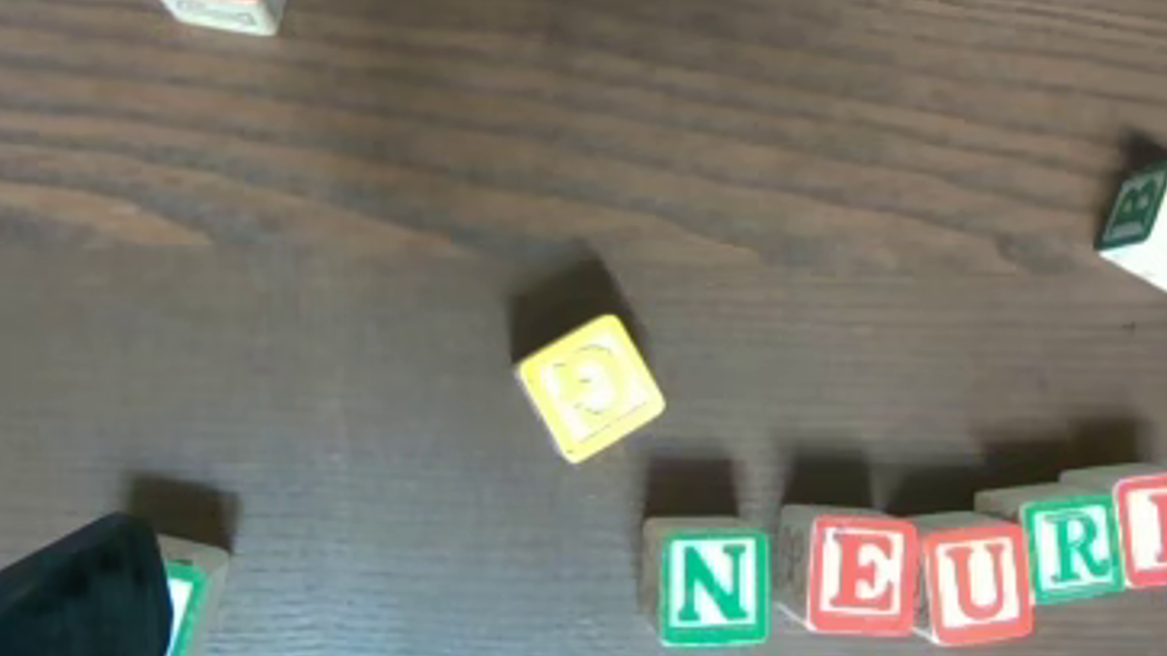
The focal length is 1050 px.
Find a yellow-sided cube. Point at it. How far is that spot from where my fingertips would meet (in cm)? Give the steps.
Where the fingertips would meet: pixel (653, 577), depth ~ 9.5 cm
Yellow-sided cube: pixel (586, 381), depth ~ 27.9 cm
Ahead = object depth - fingertip depth = 27.9 - 9.5 = 18.4 cm
Right of the fingertips ~ -2.0 cm
Down from the fingertips ~ 1.2 cm
Distance = sqrt(ahead**2 + right**2 + down**2) = sqrt(18.4**2 + (-2.0)**2 + 1.2**2) = 18.5 cm
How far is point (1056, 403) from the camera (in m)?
0.336
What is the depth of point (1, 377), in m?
0.279
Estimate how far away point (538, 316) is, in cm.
30.9
